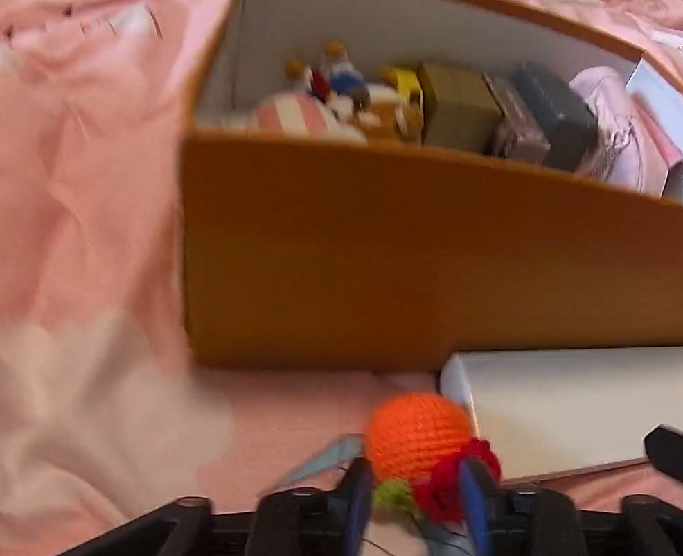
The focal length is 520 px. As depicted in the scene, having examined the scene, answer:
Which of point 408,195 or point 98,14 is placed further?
point 98,14

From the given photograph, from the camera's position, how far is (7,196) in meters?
0.21

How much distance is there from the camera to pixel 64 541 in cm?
15.3

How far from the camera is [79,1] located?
43.6 centimetres

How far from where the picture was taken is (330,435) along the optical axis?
20.2 centimetres

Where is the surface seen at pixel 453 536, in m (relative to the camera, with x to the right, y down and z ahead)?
(0.044, 0.104, 0.187)

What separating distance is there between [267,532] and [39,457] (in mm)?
138

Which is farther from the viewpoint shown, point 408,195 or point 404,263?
point 404,263

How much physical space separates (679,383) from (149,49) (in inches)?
16.77

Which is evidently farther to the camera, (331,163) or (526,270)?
(526,270)

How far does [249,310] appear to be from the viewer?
0.610ft

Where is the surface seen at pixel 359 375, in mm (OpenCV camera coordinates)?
(8, 43, 223)

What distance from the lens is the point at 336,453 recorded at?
197 millimetres

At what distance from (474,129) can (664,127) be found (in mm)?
150

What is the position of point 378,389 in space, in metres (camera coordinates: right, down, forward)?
(0.016, 0.049, 0.220)

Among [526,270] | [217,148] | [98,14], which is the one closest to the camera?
[217,148]

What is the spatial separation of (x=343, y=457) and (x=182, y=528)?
122 mm

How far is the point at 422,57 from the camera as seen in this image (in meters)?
0.34

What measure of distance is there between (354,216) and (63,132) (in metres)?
0.24

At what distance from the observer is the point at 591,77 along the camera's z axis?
0.32 metres

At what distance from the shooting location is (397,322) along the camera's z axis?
0.20m

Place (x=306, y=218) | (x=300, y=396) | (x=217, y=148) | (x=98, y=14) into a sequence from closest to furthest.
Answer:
(x=217, y=148), (x=306, y=218), (x=300, y=396), (x=98, y=14)

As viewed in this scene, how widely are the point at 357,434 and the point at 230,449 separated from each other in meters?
0.05
